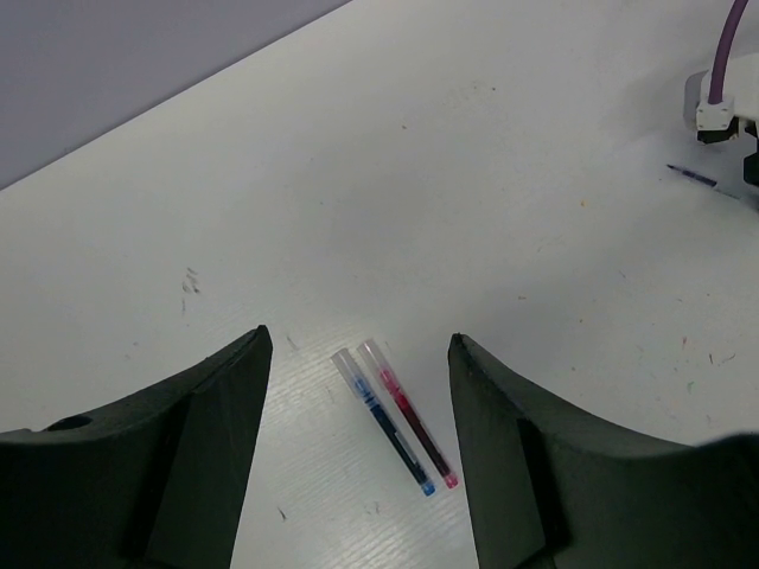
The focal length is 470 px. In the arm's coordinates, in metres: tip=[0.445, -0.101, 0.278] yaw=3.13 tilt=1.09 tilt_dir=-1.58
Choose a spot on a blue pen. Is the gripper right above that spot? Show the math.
Blue pen: pixel (344, 360)
Where the gripper would land: (375, 370)
Offset right in the image ~ -0.027 m
Offset up in the image ~ 0.008 m
Image right, in the arm's axes = (cos(yaw), sin(yaw)) = (cos(3.13), sin(3.13)) = (-1.000, 0.012)
Image up, in the arm's axes = (-sin(yaw), cos(yaw)) = (-0.012, -1.000)
Move = offset right * image right + offset up * image up = -0.027 * (-1.000, 0.012) + 0.008 * (-0.012, -1.000) = (0.027, -0.008) m
Goal = tip + move = (0.445, -0.101) + (0.027, -0.008) = (0.472, -0.109) m
Distance to move = sqrt(0.027**2 + (-0.008)**2) = 0.028 m
Lined up (within 0.02 m)? 0.028 >= 0.02, so no
